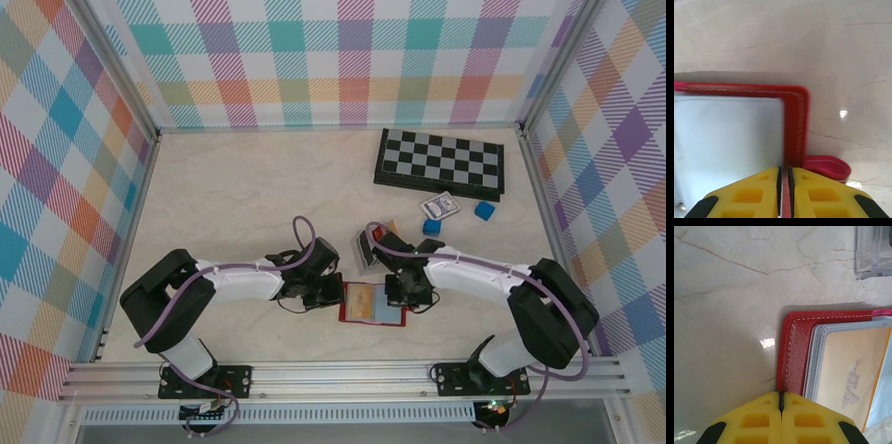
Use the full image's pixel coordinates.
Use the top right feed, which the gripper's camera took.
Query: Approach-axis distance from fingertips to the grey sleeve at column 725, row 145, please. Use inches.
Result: 0.3 in.
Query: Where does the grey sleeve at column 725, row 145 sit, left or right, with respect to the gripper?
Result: Left.
